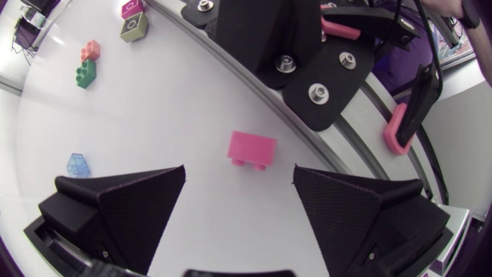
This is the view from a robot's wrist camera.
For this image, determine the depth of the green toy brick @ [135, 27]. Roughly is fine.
17cm
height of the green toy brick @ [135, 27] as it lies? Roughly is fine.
2cm
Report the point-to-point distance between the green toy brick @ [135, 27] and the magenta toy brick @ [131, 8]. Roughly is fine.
4cm
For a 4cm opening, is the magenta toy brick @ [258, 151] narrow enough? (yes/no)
yes
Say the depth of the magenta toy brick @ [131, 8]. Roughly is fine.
17cm
